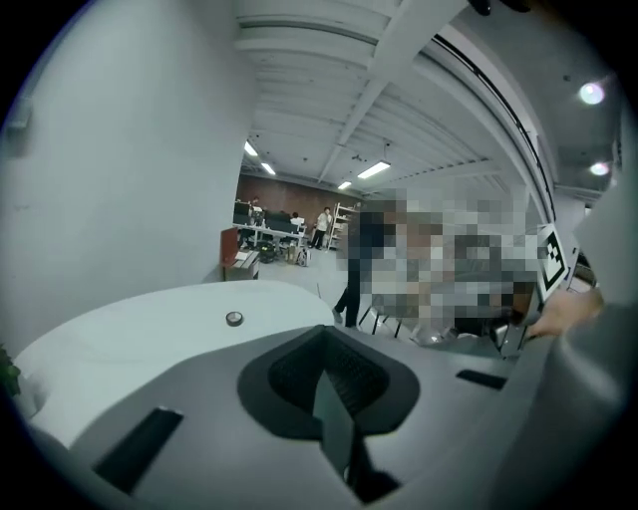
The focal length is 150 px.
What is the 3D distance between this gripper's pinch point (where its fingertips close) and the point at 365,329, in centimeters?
233.5

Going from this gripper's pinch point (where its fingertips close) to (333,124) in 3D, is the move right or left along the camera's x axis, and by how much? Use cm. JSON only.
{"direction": "right", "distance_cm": 17.9}

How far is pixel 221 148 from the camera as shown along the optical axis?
3.589 feet

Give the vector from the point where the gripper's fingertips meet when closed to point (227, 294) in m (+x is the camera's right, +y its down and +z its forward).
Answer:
(-0.369, 0.095, 0.400)

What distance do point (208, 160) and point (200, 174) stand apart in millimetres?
157

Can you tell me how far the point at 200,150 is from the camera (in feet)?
2.73

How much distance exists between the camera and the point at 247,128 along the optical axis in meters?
1.43

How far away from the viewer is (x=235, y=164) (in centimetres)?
147.7

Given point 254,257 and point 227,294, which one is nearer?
point 227,294

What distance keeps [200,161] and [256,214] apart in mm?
3129

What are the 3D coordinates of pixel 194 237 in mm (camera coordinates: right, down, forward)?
(-1109, -157, 1075)

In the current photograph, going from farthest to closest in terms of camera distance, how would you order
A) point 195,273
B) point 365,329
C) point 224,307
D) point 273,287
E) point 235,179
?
point 365,329
point 235,179
point 195,273
point 273,287
point 224,307

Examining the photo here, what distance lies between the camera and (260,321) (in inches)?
17.15

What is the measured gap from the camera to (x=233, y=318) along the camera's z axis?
1.317 ft

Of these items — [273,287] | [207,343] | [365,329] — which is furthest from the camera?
[365,329]

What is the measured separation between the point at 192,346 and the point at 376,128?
318.5cm

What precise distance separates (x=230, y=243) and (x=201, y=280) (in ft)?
2.26

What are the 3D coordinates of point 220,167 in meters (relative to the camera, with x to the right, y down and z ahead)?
(-1.002, -0.868, 1.194)

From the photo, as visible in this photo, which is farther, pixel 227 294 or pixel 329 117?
pixel 329 117

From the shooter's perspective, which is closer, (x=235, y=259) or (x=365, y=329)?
(x=235, y=259)

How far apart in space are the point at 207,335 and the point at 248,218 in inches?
157.43

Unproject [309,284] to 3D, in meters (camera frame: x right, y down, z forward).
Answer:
(-0.270, 0.606, 3.105)

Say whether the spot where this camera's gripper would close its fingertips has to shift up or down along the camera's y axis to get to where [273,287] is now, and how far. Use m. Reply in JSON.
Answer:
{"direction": "down", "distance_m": 0.088}

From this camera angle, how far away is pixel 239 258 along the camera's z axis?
65.02 inches

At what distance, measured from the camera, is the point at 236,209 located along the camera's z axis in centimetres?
362.6

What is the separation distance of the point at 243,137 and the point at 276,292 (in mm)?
1927

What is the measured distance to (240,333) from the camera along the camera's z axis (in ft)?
1.21
